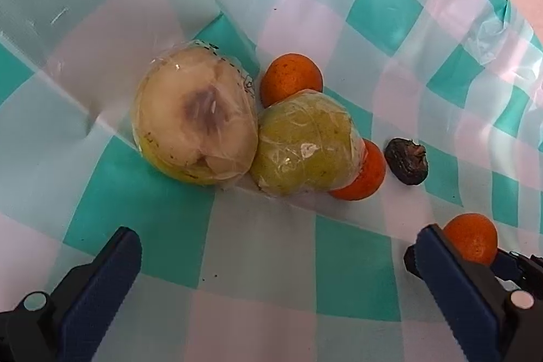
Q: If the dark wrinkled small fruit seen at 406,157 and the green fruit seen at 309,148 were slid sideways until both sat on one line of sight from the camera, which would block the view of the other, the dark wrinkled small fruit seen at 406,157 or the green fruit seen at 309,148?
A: the green fruit
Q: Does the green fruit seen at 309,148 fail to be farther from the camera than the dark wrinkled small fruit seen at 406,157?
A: yes
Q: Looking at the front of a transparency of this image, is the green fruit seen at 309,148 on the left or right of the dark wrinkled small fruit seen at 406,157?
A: left
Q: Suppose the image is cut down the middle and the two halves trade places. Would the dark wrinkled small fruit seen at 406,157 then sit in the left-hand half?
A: yes
